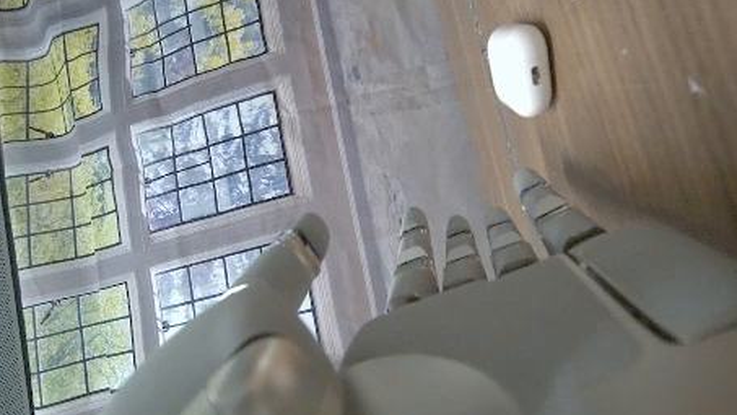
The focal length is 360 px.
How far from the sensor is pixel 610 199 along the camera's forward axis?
0.148m

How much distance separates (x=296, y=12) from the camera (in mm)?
627

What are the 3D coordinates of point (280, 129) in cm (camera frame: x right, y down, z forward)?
(-14.2, -12.1, 61.8)

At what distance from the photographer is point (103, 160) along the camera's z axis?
0.714 metres

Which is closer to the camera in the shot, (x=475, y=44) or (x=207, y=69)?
(x=475, y=44)

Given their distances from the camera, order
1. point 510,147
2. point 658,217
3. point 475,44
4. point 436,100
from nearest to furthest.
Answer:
point 658,217 → point 510,147 → point 475,44 → point 436,100

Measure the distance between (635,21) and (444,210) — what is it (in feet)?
1.540

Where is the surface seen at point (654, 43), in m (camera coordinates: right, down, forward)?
(0.085, -0.045, 0.097)

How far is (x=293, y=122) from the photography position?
2.016ft

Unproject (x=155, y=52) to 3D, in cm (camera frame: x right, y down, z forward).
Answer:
(-38.1, -25.9, 69.3)

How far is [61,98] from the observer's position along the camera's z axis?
78.3 cm

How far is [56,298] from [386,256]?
620 mm

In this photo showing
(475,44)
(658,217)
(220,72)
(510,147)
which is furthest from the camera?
(220,72)

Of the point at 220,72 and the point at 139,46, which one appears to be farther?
the point at 139,46

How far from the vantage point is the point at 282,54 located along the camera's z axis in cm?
62.7

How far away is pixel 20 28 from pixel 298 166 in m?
0.706

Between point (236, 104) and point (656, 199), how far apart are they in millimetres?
635

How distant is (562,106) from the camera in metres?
0.175

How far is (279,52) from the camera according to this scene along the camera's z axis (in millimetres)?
628

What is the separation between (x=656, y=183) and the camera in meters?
0.113

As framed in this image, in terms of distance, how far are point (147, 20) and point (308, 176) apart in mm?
421

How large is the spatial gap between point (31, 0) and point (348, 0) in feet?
2.242

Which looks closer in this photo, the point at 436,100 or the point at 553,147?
the point at 553,147
